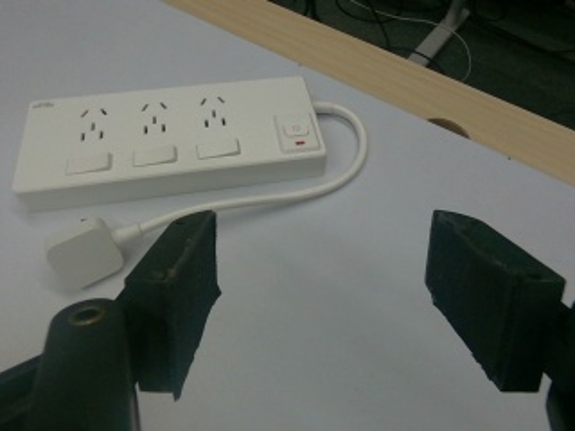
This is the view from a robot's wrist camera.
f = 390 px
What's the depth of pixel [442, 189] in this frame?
11.7 inches
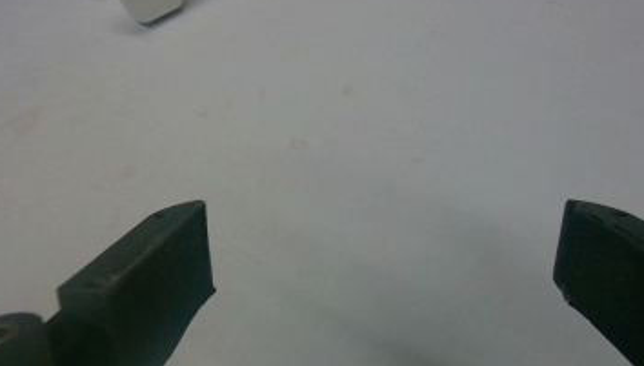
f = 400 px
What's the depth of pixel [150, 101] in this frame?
9.3 inches
